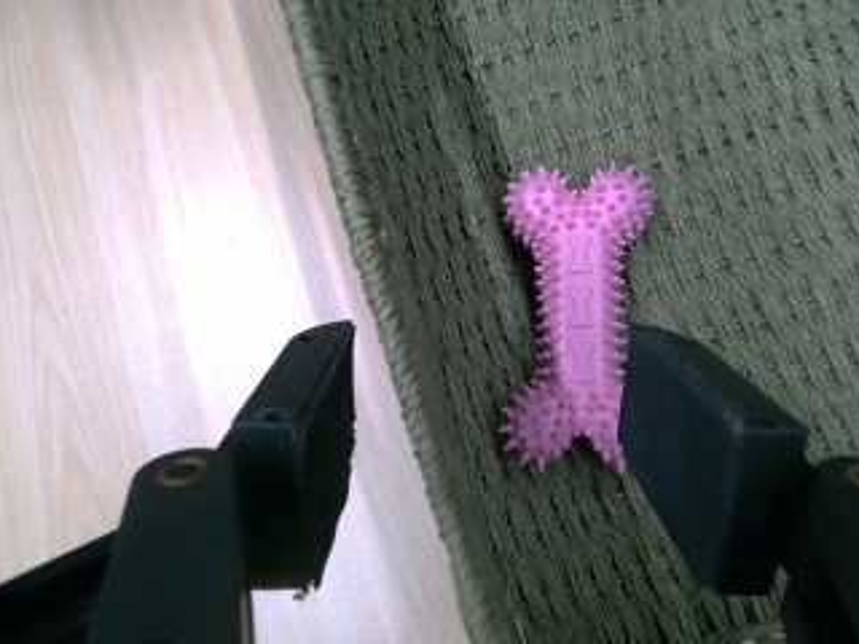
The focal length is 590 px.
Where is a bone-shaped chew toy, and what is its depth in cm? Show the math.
Pixel: (578, 317)
Edges: (577, 189), (577, 436)
Span in the image = 436 - 189 = 247 px
Physical span ~ 9.4 cm
Depth = focal length * physical span / span in the image = 590 * 9.4 / 247 = 22.5 cm
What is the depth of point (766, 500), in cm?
7.0
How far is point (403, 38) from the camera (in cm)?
27.7
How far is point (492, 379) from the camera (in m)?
0.244
